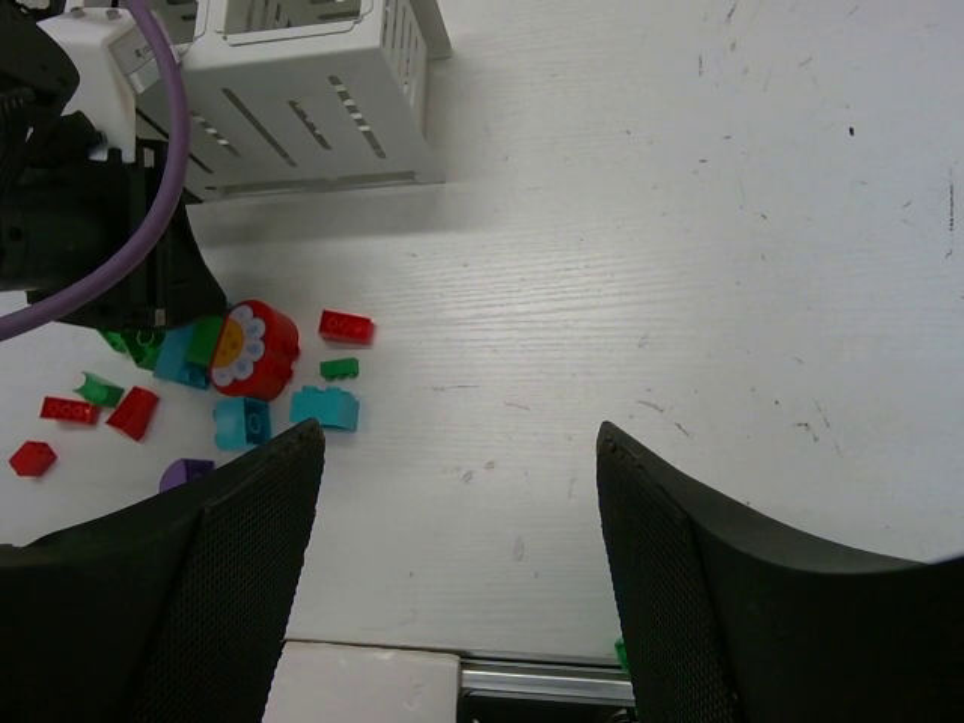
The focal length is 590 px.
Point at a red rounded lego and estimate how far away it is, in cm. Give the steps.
Pixel: (252, 365)
Edges: (243, 395), (270, 309)
Size in the image = √((270 - 243)² + (395 - 309)²) = 90 px
True size ≈ 5.8 cm
Depth = focal length × true size / size in the image = 590 × 5.8 / 90 = 38.0 cm
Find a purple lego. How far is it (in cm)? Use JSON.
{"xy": [183, 467], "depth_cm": 36.6}
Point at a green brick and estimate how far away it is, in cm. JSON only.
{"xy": [339, 368], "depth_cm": 38.7}
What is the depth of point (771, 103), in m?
0.374
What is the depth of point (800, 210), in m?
0.357
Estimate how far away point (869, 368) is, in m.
0.333
